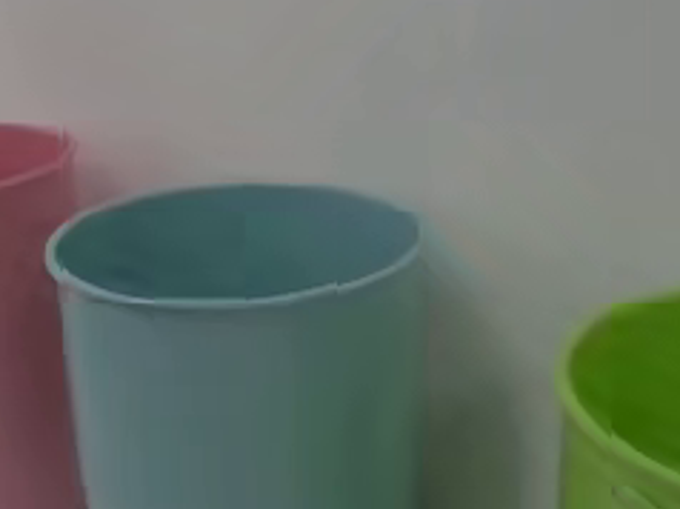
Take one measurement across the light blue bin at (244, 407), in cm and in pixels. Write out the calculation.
Real size: about 14.4 cm
Edges: (84, 470), (412, 470)
Size in the image = 412 - 84 = 328 px
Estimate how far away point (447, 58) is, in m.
0.504
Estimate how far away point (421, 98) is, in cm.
52.1
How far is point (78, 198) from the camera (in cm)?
71.6
